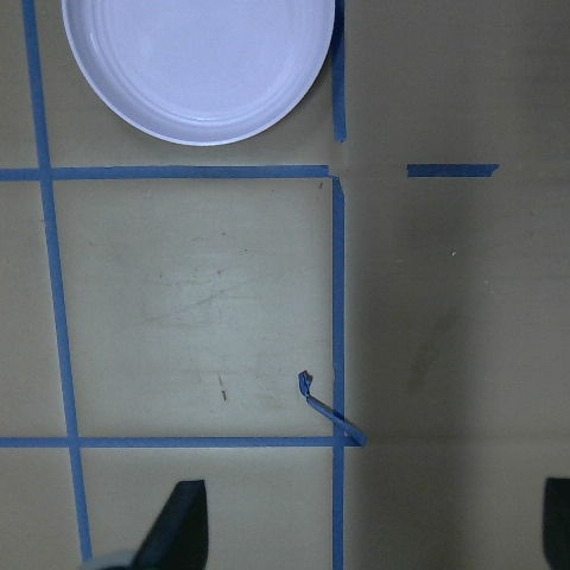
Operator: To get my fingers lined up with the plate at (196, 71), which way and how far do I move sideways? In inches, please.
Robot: Left: 4.7 inches
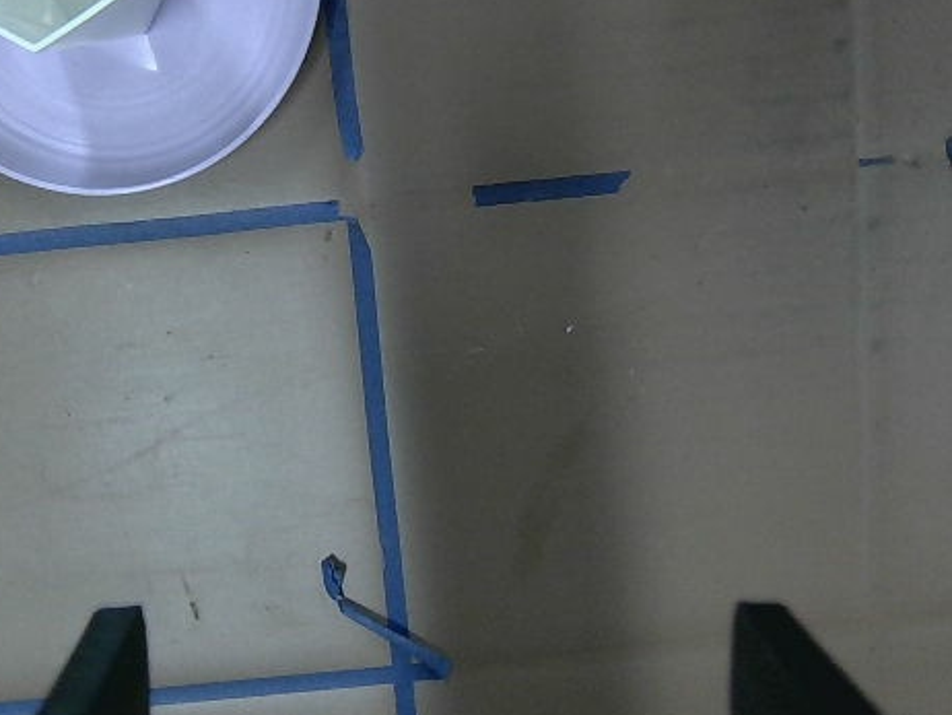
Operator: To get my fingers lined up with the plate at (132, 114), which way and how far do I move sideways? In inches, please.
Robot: Left: 4.8 inches
